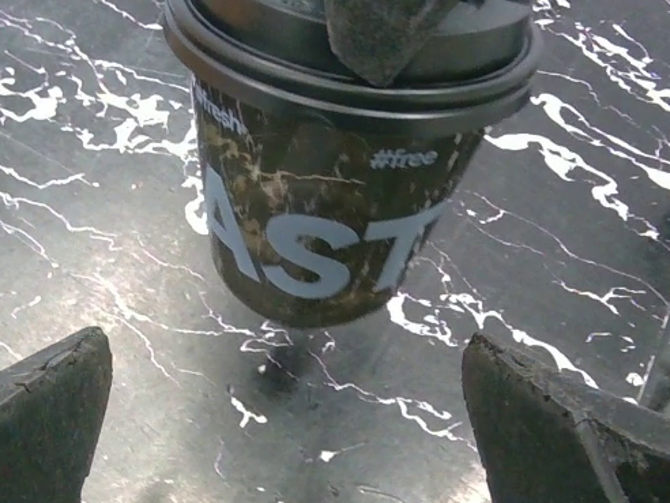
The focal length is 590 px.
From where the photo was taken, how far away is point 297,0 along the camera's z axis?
0.383ft

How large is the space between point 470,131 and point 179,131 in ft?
0.691

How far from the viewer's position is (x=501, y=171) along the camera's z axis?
0.326 m

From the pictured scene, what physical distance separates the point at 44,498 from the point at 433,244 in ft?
0.712

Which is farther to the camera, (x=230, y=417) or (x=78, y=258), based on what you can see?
(x=78, y=258)

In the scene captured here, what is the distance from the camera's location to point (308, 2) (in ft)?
0.384

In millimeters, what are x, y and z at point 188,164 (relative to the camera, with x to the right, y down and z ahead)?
(-74, -44, 293)

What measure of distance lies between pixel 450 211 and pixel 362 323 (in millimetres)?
82

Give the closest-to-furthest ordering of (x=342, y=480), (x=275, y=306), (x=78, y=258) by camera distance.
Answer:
(x=275, y=306) < (x=342, y=480) < (x=78, y=258)

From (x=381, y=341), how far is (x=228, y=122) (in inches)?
5.83

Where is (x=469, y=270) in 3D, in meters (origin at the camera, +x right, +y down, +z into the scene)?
(0.063, 0.009, 0.284)

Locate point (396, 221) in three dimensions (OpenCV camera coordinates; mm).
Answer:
(15, -7, 144)

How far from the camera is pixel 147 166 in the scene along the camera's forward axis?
11.32 inches

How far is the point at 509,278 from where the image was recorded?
285 mm

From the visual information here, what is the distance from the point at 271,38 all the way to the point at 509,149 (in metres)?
0.249

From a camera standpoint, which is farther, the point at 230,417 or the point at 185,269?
the point at 185,269

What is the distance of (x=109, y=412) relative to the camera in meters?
0.216

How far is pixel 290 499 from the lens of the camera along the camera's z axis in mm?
210

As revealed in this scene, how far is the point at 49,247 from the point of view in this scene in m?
0.253

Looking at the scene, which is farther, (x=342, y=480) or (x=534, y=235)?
(x=534, y=235)

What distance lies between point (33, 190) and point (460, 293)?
0.206 m

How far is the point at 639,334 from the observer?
278 millimetres

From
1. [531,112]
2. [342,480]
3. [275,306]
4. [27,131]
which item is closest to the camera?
[275,306]
